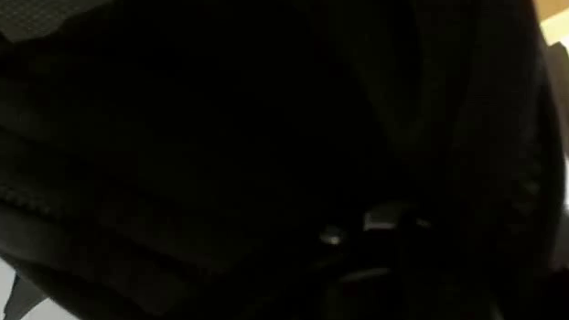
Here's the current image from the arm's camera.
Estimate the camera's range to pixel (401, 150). 12.8 centimeters
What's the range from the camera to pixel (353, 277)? 12.0 centimeters
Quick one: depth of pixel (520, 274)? 11.8 centimeters
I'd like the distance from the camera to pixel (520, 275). 11.8 centimeters
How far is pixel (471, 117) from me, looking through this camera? 11.5 centimeters
